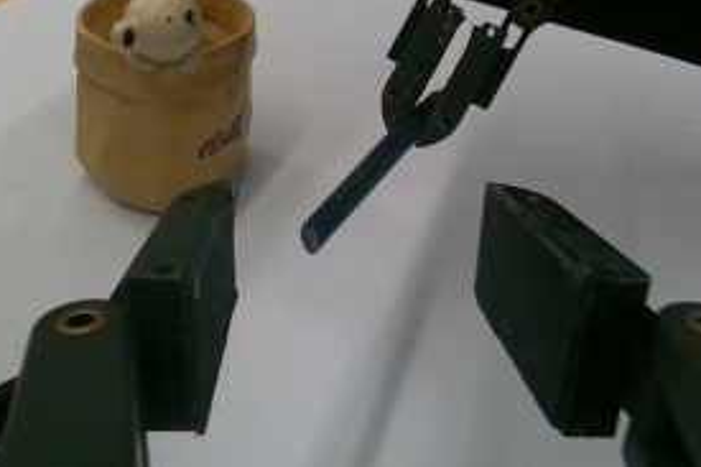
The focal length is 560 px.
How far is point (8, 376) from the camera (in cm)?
19.2
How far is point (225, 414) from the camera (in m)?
0.193
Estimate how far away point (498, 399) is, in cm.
21.1
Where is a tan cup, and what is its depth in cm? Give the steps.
Position in the image: (166, 116)
Edges: (77, 94), (248, 94)
Span in pixels = 248 - 77 = 171 px
Real span ≈ 7.1 cm
Distance from the camera = focal length · real span / span in pixels = 560 · 7.1 / 171 = 23.3 cm
